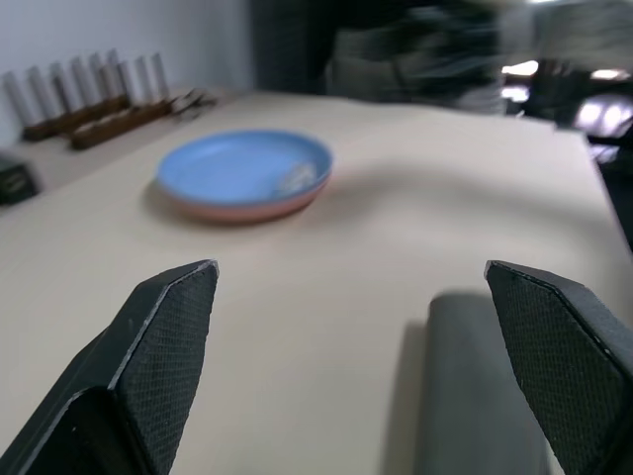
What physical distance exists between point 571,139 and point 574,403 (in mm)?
653

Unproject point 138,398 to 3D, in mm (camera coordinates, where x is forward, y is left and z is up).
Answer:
(61, 28, -26)

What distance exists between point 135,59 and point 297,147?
0.503 meters

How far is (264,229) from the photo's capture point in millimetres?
382

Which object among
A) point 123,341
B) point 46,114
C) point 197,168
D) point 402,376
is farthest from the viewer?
point 46,114

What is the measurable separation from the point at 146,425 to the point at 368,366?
0.204m

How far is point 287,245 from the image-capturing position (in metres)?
0.360

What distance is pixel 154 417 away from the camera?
0.065m

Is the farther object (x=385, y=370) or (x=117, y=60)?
(x=117, y=60)

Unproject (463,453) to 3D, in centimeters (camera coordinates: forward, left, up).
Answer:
(18.6, -7.2, -10.6)

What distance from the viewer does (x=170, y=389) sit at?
7.1 centimetres

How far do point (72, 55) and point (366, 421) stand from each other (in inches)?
29.42

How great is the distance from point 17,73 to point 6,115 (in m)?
0.066

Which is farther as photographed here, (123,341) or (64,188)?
(64,188)

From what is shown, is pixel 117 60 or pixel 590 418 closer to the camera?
pixel 590 418

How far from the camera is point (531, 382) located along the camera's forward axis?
8.0cm

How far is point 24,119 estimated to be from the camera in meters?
0.605

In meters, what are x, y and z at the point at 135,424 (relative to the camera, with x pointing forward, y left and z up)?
(0.060, 0.028, -0.029)

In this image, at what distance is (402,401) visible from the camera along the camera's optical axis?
0.750 ft

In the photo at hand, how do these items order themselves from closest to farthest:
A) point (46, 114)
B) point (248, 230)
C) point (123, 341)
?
1. point (123, 341)
2. point (248, 230)
3. point (46, 114)

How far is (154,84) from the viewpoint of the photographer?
0.829 meters

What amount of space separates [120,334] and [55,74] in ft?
2.462

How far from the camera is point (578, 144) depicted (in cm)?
57.1
